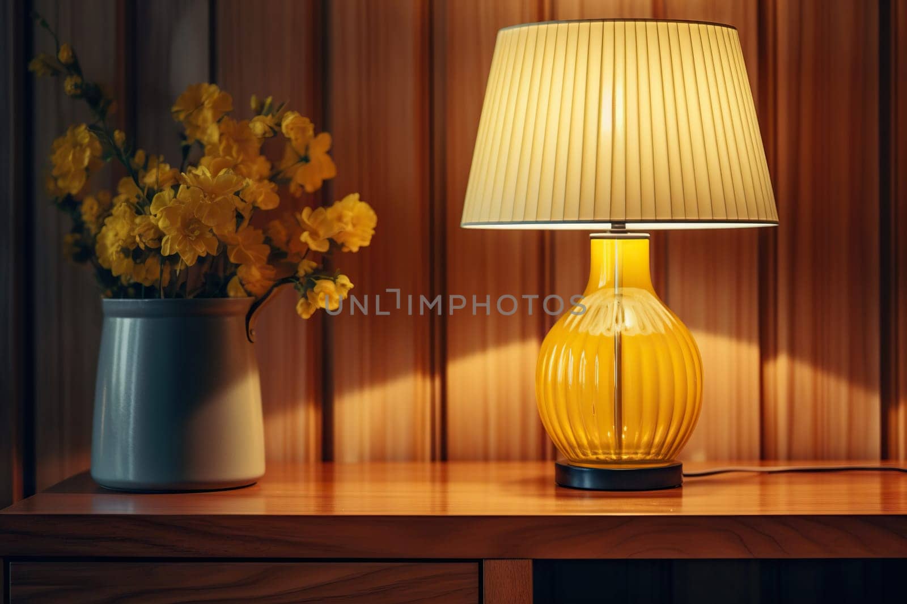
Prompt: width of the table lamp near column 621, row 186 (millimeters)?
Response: 322 mm

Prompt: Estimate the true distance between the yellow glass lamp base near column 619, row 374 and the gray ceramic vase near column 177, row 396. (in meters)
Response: Around 0.471 m.

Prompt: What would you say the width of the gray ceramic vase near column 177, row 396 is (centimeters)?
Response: 17.7 cm

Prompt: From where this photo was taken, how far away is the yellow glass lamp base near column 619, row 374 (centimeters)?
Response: Roughly 145.4 cm.

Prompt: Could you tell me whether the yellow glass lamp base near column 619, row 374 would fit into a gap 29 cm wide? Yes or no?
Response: Yes.

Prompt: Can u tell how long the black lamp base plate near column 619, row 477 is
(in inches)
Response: It comes to about 5.4 in.

